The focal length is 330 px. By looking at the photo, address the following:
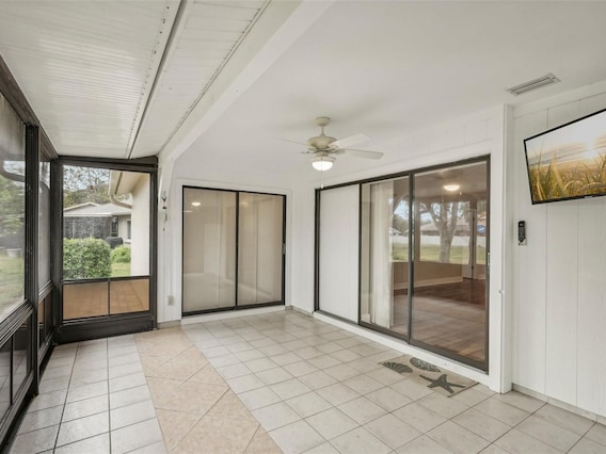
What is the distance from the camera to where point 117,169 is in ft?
15.5

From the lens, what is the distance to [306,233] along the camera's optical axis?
6035 millimetres

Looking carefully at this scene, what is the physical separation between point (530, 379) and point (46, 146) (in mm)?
5345

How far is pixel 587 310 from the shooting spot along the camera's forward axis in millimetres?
2666

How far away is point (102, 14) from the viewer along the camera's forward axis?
1530 mm

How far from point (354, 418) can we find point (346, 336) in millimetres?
2140

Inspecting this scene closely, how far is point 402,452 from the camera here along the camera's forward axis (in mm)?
2231

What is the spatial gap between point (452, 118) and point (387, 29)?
184 centimetres

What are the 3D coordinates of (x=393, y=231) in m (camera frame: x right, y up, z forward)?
(1.22, -0.07, 4.44)

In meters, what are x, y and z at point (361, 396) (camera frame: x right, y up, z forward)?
(0.53, -1.53, 2.98)

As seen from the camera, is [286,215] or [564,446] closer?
[564,446]

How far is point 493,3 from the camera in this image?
173cm

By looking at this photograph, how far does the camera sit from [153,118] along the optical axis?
2.95 m

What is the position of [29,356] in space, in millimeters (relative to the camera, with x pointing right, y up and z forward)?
(-2380, -1129, 2907)

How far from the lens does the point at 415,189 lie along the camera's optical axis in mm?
4072

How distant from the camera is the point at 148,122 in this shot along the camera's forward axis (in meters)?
3.03

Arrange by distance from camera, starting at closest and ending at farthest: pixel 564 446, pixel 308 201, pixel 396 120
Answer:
1. pixel 564 446
2. pixel 396 120
3. pixel 308 201

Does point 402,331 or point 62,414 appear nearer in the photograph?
point 62,414

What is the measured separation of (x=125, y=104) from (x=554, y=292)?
12.9 feet

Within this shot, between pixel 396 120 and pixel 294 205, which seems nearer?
pixel 396 120

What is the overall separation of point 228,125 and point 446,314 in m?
3.77

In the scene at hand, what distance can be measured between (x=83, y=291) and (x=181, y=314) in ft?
4.61

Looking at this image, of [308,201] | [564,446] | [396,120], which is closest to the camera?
[564,446]
